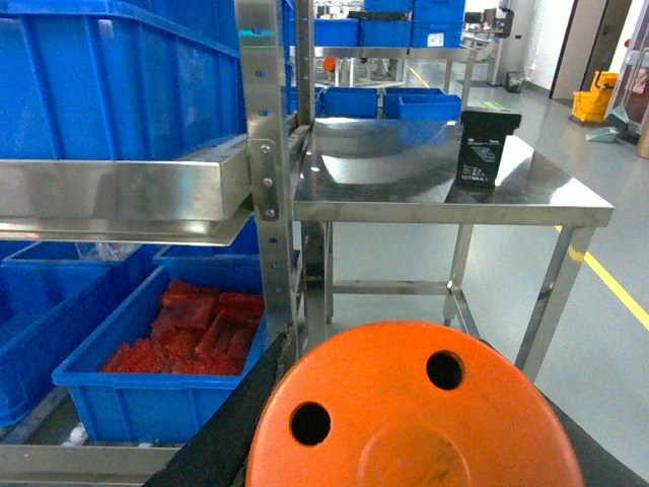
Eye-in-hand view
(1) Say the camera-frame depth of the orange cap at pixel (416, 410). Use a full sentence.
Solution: The orange cap at pixel (416, 410) appears at a camera distance of 7.1 centimetres.
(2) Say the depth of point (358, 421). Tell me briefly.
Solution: Point (358, 421) appears at a camera distance of 7.0 centimetres.
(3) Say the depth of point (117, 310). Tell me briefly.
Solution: Point (117, 310) appears at a camera distance of 90.8 centimetres.
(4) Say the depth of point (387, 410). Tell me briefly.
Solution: Point (387, 410) appears at a camera distance of 7.1 centimetres.
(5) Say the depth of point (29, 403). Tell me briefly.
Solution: Point (29, 403) appears at a camera distance of 83.2 centimetres.
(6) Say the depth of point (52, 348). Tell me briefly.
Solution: Point (52, 348) appears at a camera distance of 89.7 centimetres.
